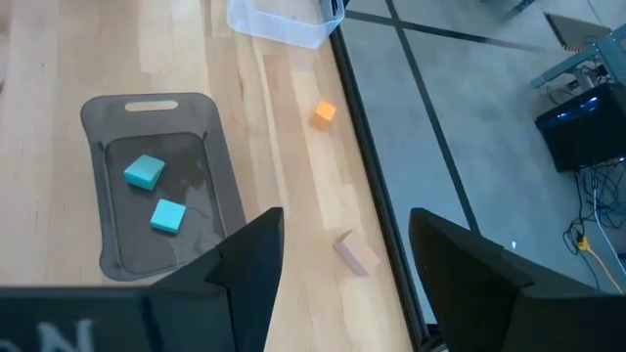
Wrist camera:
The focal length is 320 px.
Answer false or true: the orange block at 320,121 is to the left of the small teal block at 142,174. false
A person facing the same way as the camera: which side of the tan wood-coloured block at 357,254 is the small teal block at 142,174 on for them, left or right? left
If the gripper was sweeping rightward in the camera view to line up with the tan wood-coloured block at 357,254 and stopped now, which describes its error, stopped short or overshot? stopped short
